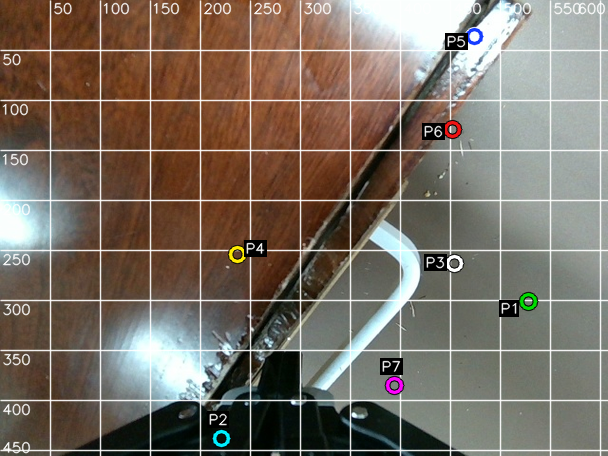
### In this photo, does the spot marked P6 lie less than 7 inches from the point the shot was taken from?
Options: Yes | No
No

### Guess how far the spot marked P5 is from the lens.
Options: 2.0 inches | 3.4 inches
3.4 inches

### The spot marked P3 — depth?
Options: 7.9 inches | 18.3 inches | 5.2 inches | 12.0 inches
12.0 inches

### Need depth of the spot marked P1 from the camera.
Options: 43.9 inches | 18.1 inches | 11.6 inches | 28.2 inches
11.6 inches

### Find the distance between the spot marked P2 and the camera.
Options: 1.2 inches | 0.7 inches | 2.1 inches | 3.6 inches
3.6 inches

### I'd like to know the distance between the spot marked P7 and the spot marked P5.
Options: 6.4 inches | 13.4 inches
13.4 inches

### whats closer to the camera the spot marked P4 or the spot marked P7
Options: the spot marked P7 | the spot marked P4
the spot marked P4

